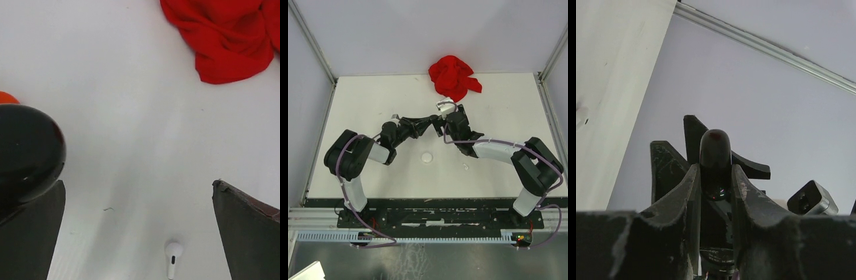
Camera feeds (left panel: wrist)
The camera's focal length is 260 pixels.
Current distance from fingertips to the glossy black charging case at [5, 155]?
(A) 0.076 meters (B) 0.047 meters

A

